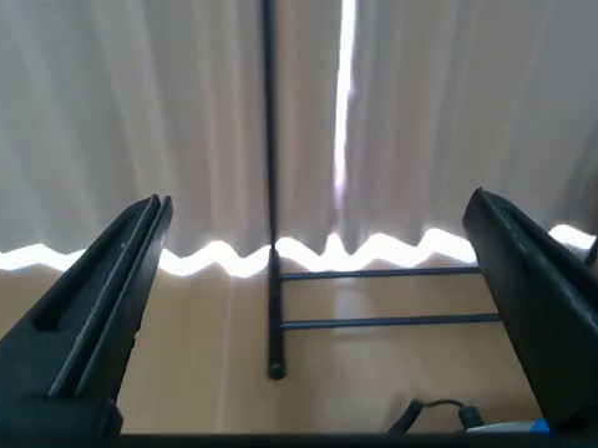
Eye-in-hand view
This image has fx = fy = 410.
Q: How far into the scene is the spot at (390, 279), counting from the camera?
A: 1092 mm.
Q: Tell me how far into the scene the spot at (349, 321) sits, measured from the camera.
A: 975 mm.
Q: Q: distance between the spot at (349, 321) and the spot at (588, 203)?
A: 752 mm.
Q: Camera distance of the spot at (472, 284)?
A: 1077 mm.
Q: Does the camera see the spot at (588, 203) from a shorter distance than the spot at (172, 162)? Yes or no?
A: No.
